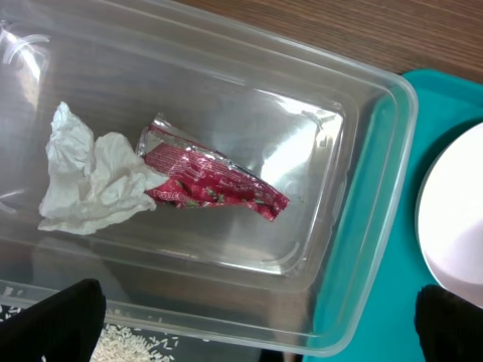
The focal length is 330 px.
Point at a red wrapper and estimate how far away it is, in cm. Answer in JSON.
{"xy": [210, 182], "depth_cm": 25.9}
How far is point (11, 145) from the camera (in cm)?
26.9
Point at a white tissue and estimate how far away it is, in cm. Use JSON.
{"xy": [103, 177], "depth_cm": 23.8}
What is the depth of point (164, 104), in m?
0.280
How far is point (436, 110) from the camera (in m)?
0.307
